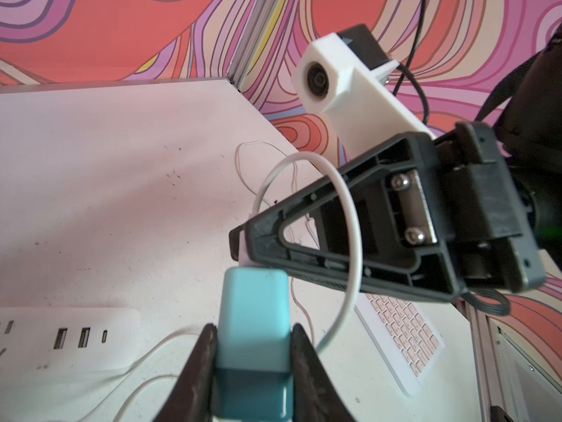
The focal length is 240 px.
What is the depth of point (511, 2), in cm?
34.9
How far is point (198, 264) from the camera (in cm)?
27.5
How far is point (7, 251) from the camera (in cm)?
20.2
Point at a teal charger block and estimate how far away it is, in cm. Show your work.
Location: (253, 317)
Edges: (217, 344), (291, 345)
Size in the image = sqrt((291 - 217)^2 + (345 - 344)^2) = 74 px
True size: about 2.6 cm
Depth = focal length * true size / size in the image = 240 * 2.6 / 74 = 8.4 cm
